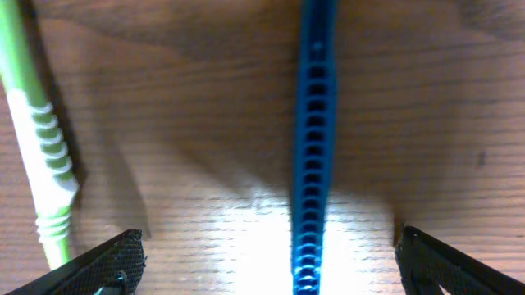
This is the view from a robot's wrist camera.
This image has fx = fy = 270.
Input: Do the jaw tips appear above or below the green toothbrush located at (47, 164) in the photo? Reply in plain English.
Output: In the photo, the jaw tips are below the green toothbrush located at (47, 164).
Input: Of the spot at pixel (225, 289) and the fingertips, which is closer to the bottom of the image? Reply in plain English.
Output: The spot at pixel (225, 289) is closer to the bottom edge than the fingertips.
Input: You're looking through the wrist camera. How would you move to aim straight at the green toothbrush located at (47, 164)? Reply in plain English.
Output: Needs 0.067m to the left and 0.031m up to point at the green toothbrush.
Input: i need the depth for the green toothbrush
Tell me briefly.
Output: Depth: 0.083m.
